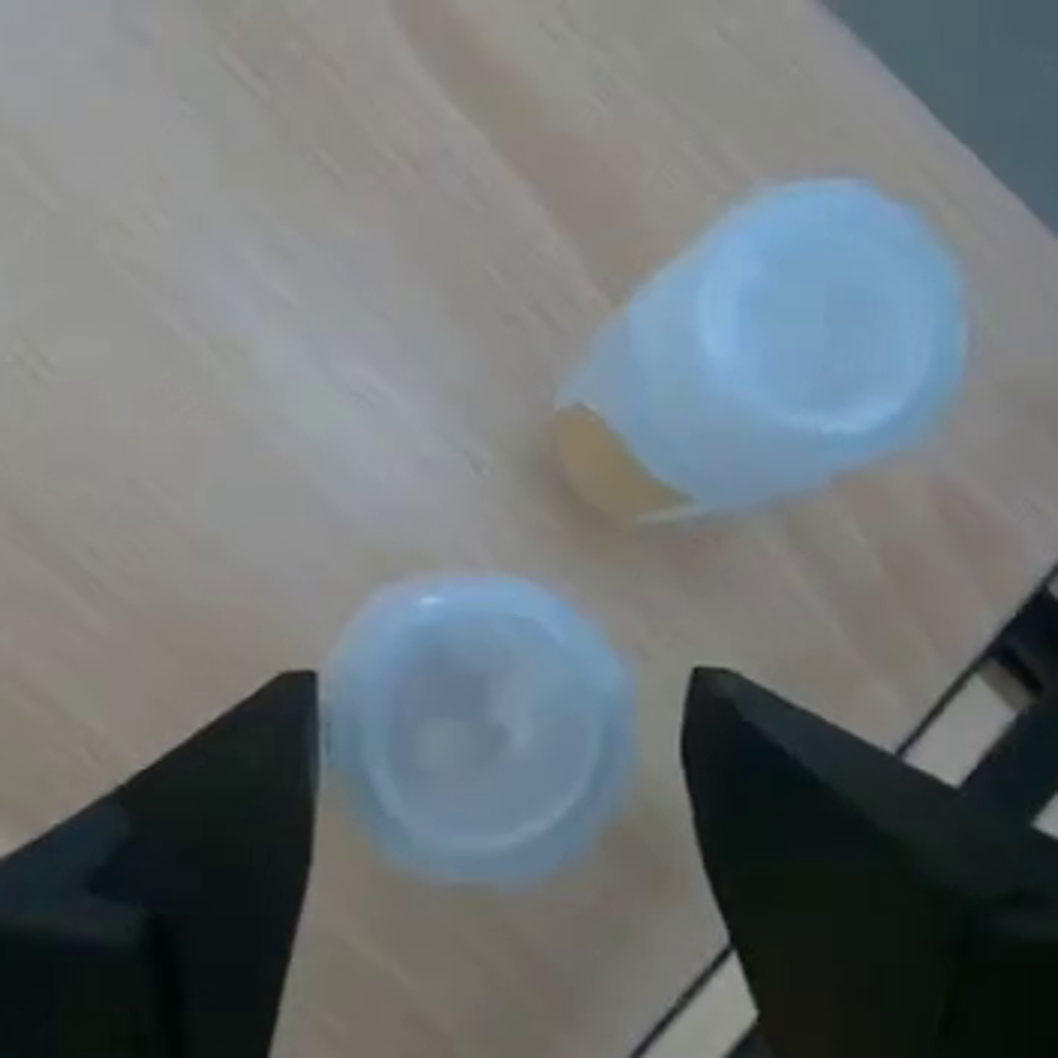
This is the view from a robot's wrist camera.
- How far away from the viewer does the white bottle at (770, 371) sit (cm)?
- 10.2 centimetres
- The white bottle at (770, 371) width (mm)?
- 31 millimetres
